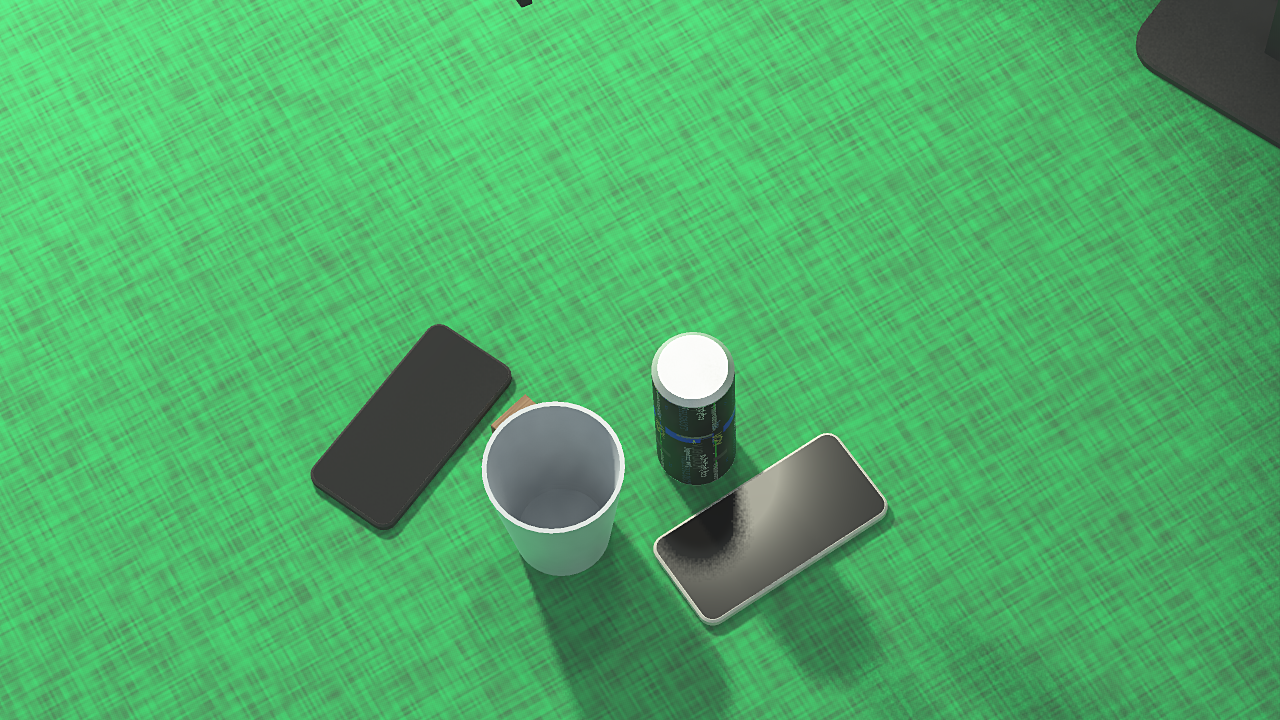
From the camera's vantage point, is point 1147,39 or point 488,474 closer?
point 488,474

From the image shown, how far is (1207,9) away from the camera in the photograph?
7.842ft

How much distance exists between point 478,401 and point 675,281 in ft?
0.532

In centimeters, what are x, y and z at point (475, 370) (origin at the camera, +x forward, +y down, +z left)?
(229.1, 0.7, 11.1)

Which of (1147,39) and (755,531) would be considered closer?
(755,531)

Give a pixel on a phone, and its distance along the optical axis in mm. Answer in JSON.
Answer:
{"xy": [411, 426], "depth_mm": 2275}

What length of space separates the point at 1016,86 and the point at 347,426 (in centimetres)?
52.9

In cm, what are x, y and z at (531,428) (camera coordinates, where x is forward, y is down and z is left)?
(218.6, 4.4, 7.0)

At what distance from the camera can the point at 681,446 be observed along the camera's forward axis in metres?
2.200

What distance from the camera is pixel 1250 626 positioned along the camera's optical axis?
220.4 cm

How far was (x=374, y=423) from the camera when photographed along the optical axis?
2277 millimetres

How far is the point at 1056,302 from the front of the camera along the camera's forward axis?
230.8 cm

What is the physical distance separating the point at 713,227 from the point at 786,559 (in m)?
0.255

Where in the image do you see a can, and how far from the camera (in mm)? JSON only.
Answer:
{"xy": [694, 408], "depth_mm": 2142}

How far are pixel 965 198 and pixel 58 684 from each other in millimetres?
699

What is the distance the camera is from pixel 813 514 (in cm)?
223.8

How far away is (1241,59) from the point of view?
2.372 meters

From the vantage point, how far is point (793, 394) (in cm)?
228.5
